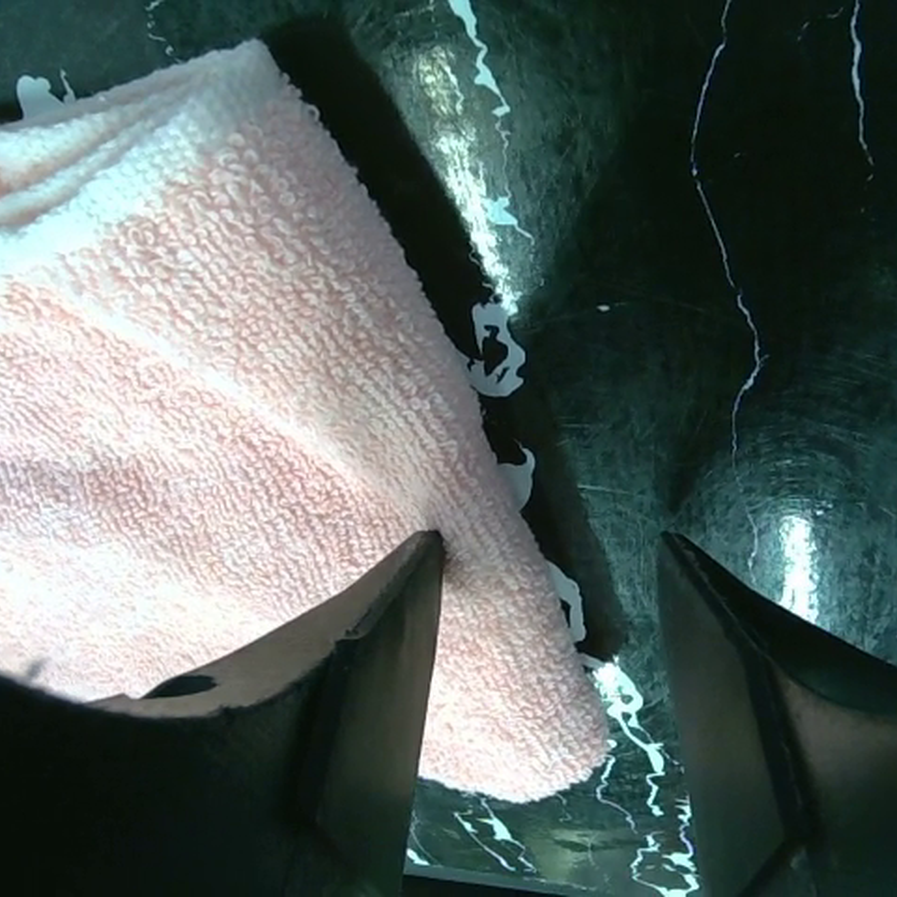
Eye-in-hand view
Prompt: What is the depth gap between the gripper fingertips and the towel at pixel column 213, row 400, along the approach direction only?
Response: 18 millimeters

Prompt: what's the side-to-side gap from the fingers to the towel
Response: left 64 millimeters

